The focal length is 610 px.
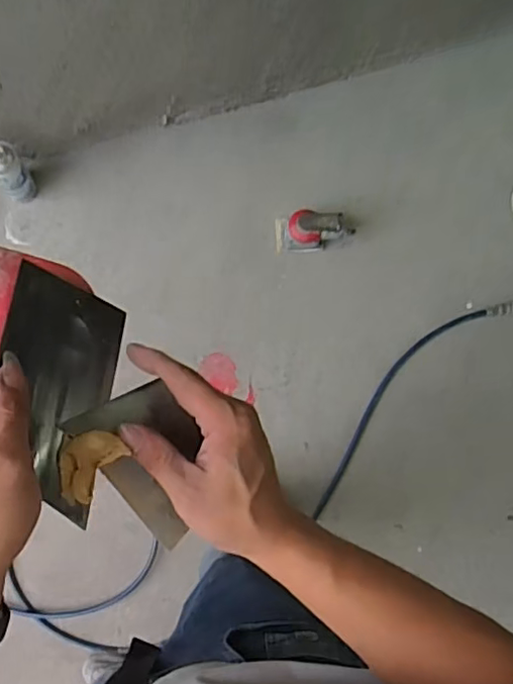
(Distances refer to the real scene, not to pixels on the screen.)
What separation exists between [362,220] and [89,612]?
1.05 metres

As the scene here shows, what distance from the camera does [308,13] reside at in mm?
1213

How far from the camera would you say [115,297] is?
135.2 centimetres

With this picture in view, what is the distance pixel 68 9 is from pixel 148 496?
91.4cm

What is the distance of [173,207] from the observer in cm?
135.0

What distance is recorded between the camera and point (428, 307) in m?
1.40

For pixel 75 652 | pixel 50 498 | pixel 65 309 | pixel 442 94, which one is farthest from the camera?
pixel 442 94

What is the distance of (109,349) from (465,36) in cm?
128.2

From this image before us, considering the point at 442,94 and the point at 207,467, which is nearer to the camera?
the point at 207,467

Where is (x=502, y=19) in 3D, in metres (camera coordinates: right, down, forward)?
(0.477, -0.609, 1.375)

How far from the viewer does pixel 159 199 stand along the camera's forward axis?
4.444 feet

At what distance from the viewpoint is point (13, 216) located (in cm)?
135.2

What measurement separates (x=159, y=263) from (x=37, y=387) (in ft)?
3.38

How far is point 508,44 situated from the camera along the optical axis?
1.40 m

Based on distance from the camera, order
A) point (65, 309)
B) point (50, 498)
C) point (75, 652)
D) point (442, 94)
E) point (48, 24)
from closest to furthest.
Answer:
point (50, 498) < point (65, 309) < point (48, 24) < point (75, 652) < point (442, 94)

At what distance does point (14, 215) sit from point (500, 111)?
1047 millimetres

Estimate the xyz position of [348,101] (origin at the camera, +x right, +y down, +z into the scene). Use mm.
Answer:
(190, -489, 1428)

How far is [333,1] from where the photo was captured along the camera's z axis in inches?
47.25

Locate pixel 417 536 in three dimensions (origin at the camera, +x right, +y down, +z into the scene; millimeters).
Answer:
(367, 448, 1343)

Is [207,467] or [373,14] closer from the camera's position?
[207,467]

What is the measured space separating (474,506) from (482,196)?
0.68 metres

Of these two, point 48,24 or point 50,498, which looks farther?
point 48,24

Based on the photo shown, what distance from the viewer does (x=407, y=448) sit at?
137.3 centimetres
